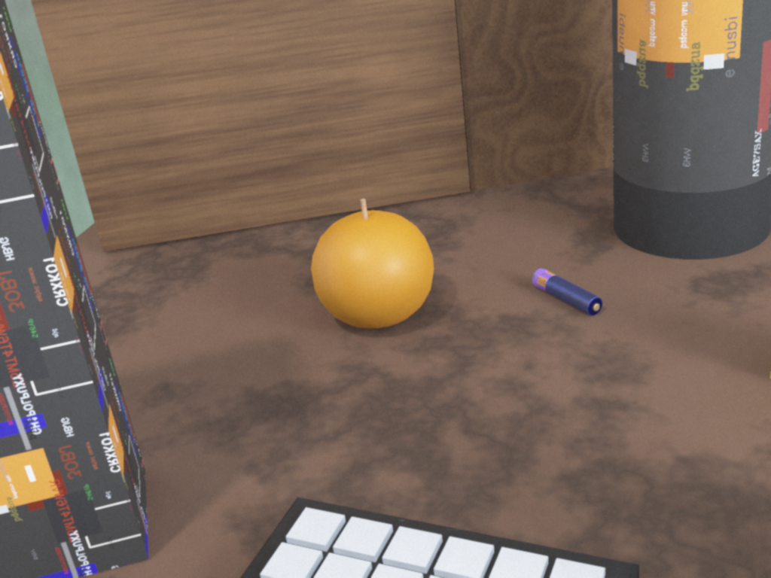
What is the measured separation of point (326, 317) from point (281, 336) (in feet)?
0.093

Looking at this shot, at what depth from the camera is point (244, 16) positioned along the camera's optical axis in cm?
56.7

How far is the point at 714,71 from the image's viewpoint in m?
0.475

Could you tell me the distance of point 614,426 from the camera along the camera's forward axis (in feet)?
1.327

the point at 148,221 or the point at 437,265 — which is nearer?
the point at 437,265

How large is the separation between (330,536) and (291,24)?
34.1 centimetres

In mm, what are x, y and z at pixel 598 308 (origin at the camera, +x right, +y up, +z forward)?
(108, -10, 483)

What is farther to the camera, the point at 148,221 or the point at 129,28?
the point at 148,221

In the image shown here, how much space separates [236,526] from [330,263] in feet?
0.480

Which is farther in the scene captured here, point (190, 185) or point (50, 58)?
point (190, 185)

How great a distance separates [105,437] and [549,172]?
1.307 feet

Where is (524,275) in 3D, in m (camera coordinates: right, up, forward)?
(0.078, 0.008, 0.533)

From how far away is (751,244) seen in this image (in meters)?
0.526

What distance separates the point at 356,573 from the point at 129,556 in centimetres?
9.6

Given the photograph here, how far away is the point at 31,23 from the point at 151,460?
2.218 ft

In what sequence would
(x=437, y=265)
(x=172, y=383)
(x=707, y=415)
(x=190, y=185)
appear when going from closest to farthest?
1. (x=707, y=415)
2. (x=172, y=383)
3. (x=437, y=265)
4. (x=190, y=185)

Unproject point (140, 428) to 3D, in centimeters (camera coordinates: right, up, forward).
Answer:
(-11.4, -6.5, 44.5)

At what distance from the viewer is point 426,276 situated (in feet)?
1.577

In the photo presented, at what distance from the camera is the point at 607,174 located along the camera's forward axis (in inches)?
25.37

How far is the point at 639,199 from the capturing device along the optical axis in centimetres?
52.7

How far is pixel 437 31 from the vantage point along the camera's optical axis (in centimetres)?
58.7

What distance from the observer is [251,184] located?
2.020ft

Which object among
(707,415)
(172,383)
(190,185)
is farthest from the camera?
(190,185)
